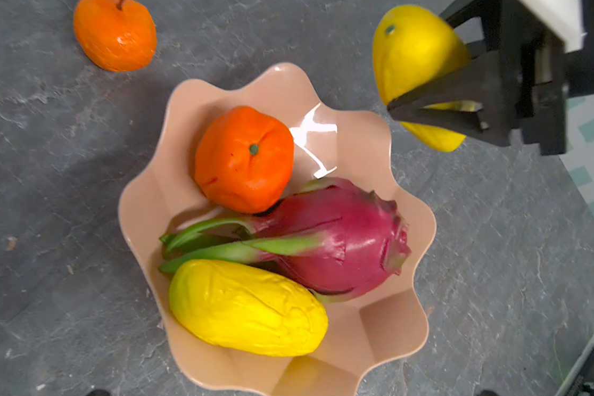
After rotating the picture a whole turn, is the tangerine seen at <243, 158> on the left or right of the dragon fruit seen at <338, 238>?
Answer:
left
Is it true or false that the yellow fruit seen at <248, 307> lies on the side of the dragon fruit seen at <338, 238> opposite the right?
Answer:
true
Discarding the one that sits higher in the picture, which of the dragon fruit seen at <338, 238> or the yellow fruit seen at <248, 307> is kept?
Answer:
the yellow fruit
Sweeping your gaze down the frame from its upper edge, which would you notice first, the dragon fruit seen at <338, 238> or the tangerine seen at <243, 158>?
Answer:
the tangerine
